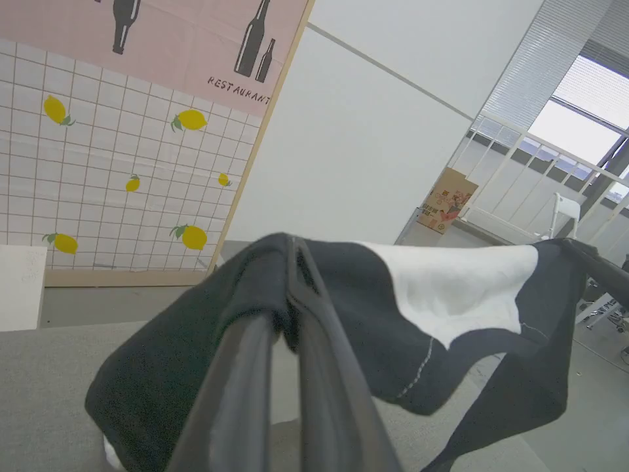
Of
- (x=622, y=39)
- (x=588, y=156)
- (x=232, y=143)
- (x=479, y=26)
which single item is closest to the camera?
(x=232, y=143)

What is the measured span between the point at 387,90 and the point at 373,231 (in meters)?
0.734

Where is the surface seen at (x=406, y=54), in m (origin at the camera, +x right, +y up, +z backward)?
(0.334, 0.665, -1.190)

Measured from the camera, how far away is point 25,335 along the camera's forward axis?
35.5 centimetres

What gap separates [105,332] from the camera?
1.354 feet

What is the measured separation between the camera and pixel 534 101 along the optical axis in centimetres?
307.8

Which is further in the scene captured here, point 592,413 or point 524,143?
point 524,143

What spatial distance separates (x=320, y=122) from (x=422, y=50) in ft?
1.541

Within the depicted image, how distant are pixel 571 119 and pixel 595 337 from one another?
189.2 cm

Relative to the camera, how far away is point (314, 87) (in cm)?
107.3

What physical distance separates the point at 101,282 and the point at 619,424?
2365 millimetres

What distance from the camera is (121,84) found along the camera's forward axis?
2.050 feet

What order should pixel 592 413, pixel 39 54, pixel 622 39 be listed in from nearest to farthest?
1. pixel 39 54
2. pixel 592 413
3. pixel 622 39

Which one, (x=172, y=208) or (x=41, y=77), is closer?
(x=41, y=77)

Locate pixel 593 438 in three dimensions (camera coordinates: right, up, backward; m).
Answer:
(1.207, -0.879, -1.501)

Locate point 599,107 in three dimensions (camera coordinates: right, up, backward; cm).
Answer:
(244.8, 110.7, -294.7)

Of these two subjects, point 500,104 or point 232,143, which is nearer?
point 232,143

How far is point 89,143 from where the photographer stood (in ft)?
2.154

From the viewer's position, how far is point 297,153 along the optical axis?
47.01 inches

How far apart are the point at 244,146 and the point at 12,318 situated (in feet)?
2.163

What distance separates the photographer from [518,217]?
3.495 metres

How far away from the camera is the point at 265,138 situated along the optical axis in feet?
3.551

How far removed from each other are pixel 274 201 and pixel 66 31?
0.845 m
